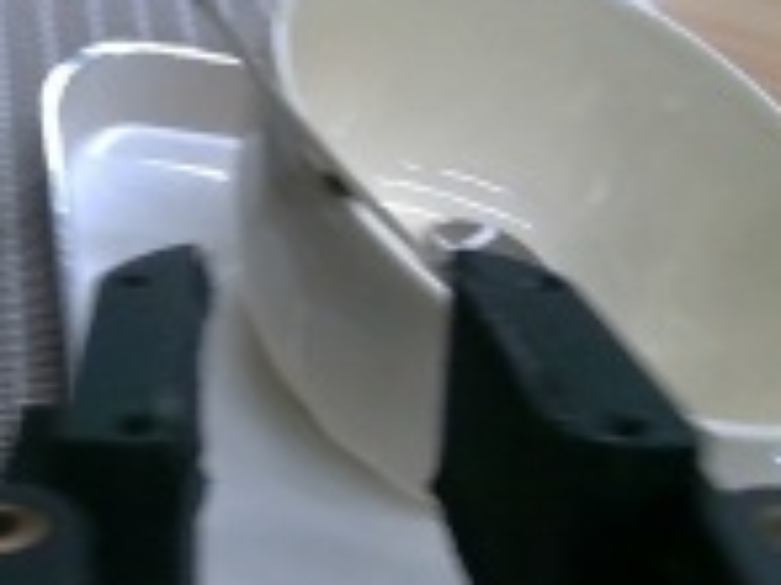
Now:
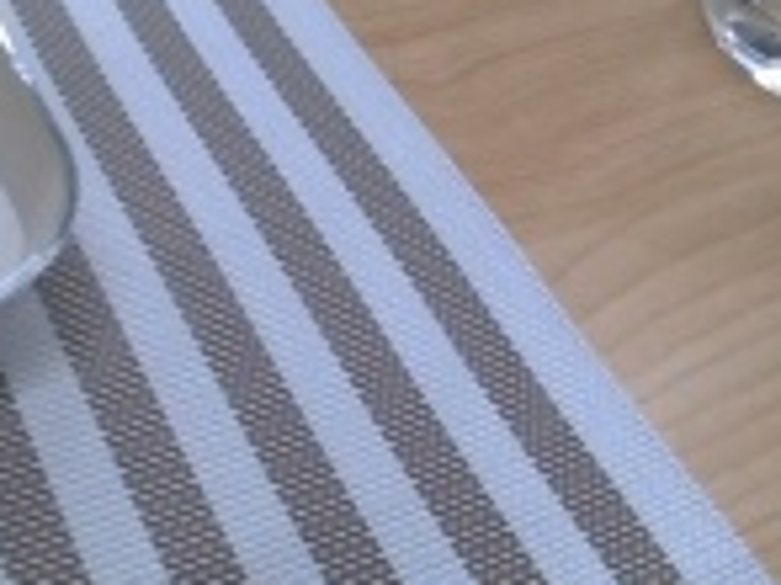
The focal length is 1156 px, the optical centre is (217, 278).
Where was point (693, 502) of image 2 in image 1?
out of view
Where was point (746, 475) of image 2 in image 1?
out of view
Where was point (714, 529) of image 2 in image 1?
out of view
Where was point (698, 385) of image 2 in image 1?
out of view
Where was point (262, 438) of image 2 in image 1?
out of view
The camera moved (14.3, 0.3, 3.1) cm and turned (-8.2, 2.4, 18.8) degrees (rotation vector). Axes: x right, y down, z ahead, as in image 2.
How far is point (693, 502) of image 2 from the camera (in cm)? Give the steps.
Match in image 1: out of view, so can't triangulate
Depth by eye ≈ 20.0 cm
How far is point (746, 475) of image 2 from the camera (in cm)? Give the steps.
Match in image 1: out of view, so can't triangulate
Depth by eye ≈ 20.6 cm
